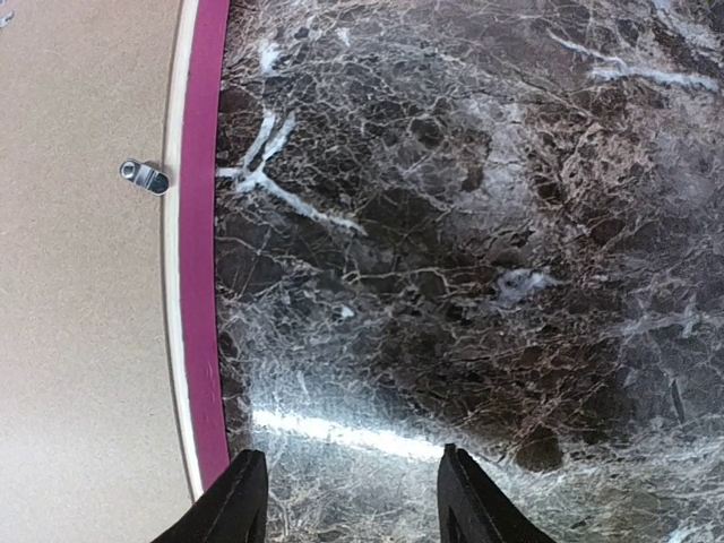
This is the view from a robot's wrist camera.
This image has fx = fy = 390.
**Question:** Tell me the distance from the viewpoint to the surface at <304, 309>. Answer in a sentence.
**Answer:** The camera sees the surface at <304, 309> at a depth of 130 millimeters.

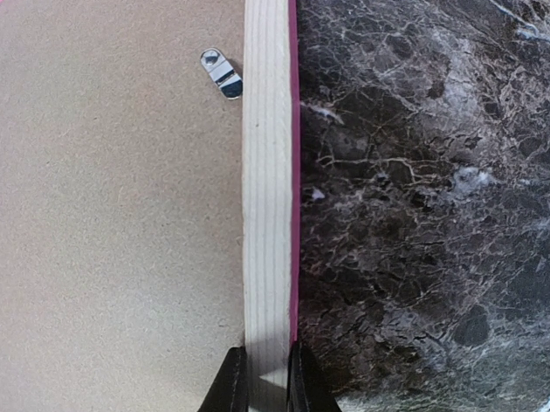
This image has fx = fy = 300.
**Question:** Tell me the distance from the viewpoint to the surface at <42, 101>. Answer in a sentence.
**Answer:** The camera sees the surface at <42, 101> at a depth of 110 millimeters.

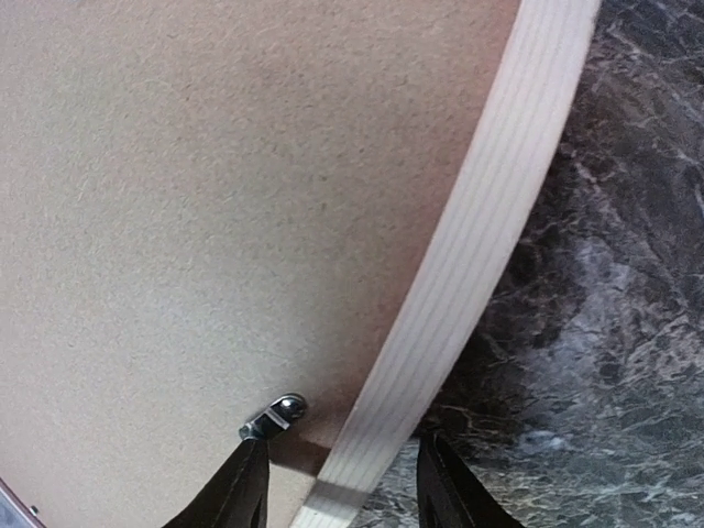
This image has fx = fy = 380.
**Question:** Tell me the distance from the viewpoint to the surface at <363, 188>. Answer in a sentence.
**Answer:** The camera sees the surface at <363, 188> at a depth of 87 millimeters.

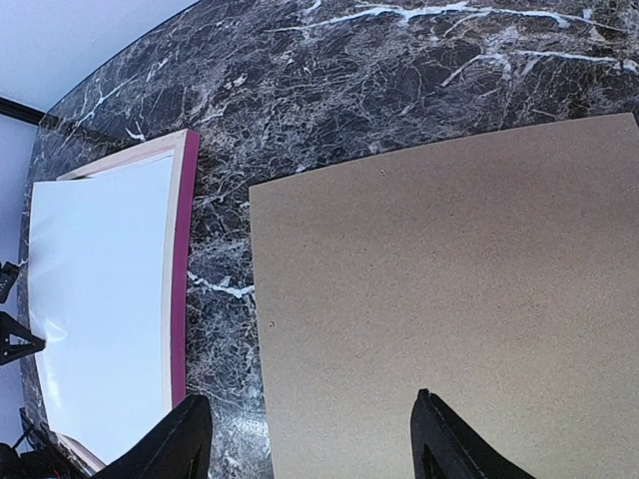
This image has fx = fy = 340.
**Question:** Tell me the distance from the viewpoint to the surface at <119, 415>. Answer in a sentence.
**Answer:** The camera sees the surface at <119, 415> at a depth of 329 millimeters.

